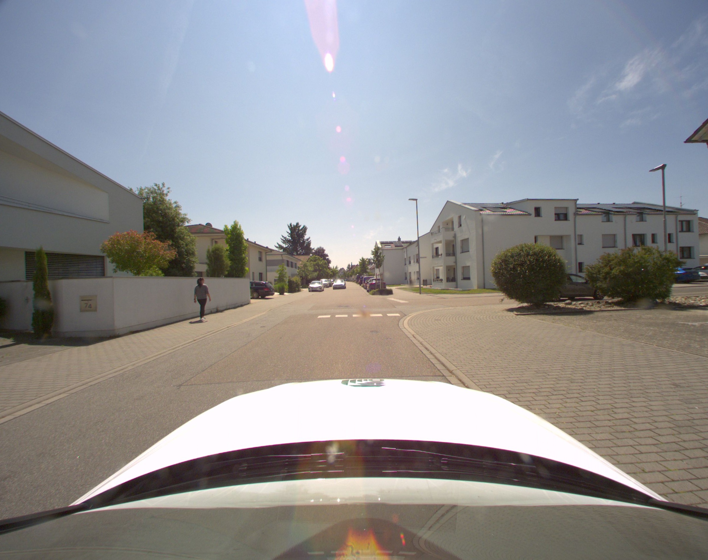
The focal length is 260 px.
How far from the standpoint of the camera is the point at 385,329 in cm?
775

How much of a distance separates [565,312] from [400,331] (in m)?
6.35

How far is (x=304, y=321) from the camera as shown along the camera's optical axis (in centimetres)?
957

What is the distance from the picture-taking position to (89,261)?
38.4 ft

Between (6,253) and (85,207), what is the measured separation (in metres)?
3.10

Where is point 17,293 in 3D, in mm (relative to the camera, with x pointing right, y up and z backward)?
(-10981, -476, -8514)

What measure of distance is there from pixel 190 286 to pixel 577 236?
3400 cm

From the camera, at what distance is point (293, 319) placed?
10.4 metres

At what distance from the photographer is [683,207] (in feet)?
98.8

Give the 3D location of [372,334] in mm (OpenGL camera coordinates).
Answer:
(378, -1499, -7246)

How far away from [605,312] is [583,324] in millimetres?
2870

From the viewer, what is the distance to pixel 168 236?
16.0 metres

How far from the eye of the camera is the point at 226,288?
49.0 ft

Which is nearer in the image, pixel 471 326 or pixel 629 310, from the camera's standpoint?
pixel 471 326

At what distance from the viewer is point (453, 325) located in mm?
8045

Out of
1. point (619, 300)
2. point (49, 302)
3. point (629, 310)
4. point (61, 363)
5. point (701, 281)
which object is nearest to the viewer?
point (61, 363)

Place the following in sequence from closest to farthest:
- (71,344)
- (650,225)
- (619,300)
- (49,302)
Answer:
(71,344) < (49,302) < (619,300) < (650,225)

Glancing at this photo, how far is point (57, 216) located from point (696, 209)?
52.5 m

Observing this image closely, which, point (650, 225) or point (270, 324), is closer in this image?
point (270, 324)

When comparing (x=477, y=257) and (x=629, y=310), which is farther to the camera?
(x=477, y=257)

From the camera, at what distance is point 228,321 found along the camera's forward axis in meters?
10.6

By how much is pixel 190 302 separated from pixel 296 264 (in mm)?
50884

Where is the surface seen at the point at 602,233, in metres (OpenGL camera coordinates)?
(25.45, 4.62, -27.68)
